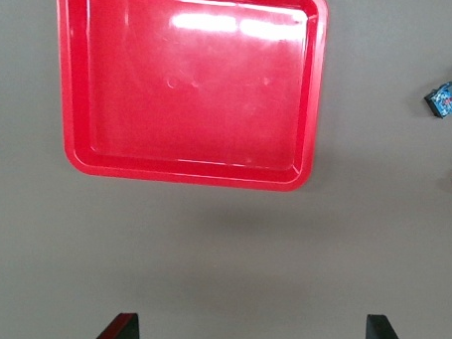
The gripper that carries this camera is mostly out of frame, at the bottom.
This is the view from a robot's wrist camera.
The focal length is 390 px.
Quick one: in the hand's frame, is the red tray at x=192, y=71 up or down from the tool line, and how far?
The up/down move of the end effector in its own frame that lines it up with the red tray at x=192, y=71 is 0.17 m up.
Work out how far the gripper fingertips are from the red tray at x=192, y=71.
From the end effector fingertips to the red tray at x=192, y=71 it is 0.42 m.
